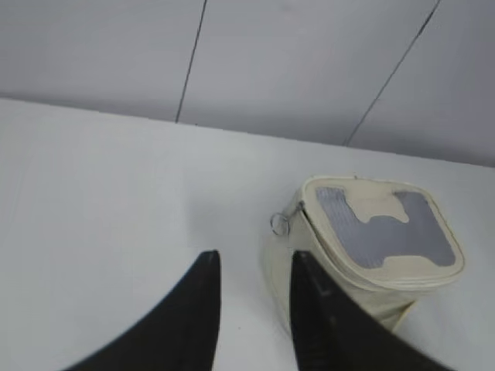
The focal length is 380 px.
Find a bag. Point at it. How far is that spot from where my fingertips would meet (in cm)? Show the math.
Where the fingertips would meet: at (256, 285), depth ≈ 12.0 cm
Bag: at (380, 236), depth ≈ 40.5 cm
Ahead = object depth - fingertip depth = 40.5 - 12.0 = 28.5 cm
Right of the fingertips ≈ 13.9 cm
Down from the fingertips ≈ 3.2 cm
Distance = √(ahead² + right² + down²) = √(28.5² + 13.9² + 3.2²) = 31.9 cm
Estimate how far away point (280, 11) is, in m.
0.61
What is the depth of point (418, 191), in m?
0.48
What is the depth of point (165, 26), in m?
0.59
